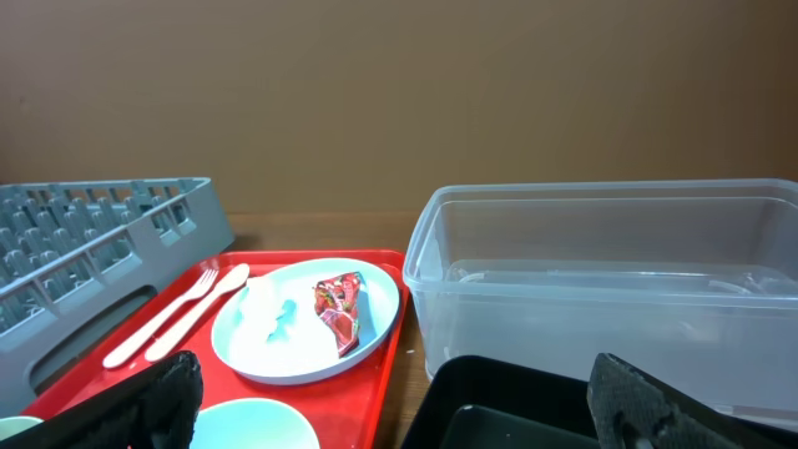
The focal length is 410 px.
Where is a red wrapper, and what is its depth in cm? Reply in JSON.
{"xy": [337, 291], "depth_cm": 44.0}
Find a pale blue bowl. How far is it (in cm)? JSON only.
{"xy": [251, 423], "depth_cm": 26.9}
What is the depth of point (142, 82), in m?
0.66
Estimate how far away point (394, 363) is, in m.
0.35
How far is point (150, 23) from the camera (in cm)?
61.1
